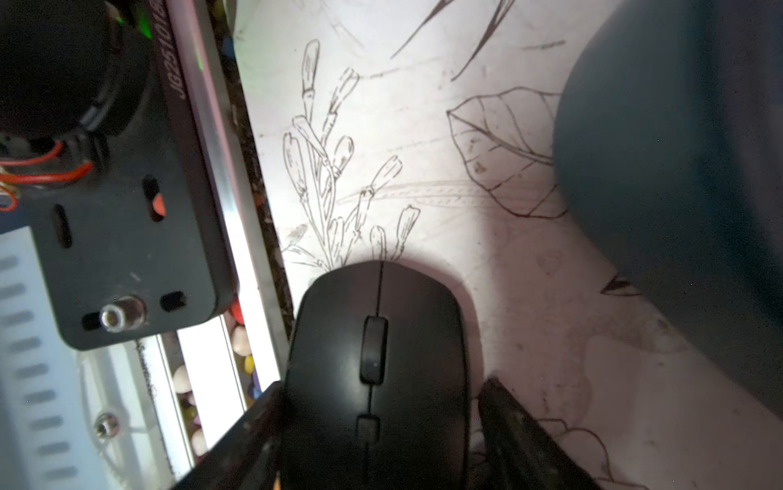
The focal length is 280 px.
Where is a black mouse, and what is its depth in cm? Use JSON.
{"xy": [376, 414], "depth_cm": 7.8}
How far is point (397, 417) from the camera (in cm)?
7.8
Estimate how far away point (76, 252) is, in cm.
10.0
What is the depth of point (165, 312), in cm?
9.8
